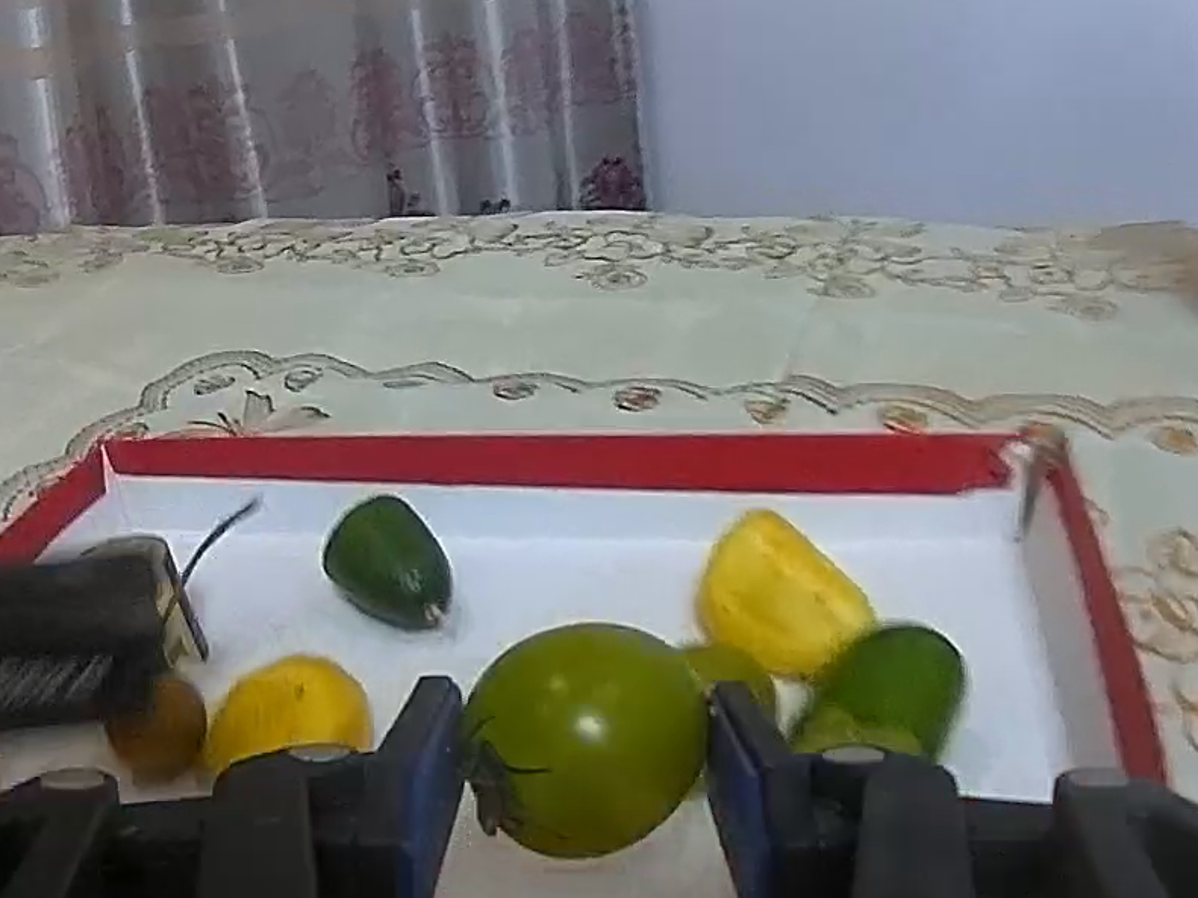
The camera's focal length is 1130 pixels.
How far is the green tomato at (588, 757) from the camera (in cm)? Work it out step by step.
True size: about 2.8 cm
Edges: (576, 625), (597, 856)
Size in the image = sqrt((597 - 576)^2 + (856 - 625)^2) = 232 px
Distance from the camera = focal length * true size / size in the image = 1130 * 2.8 / 232 = 13.6 cm
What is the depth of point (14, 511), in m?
0.409
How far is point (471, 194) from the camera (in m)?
1.338
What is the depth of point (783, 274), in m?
0.565
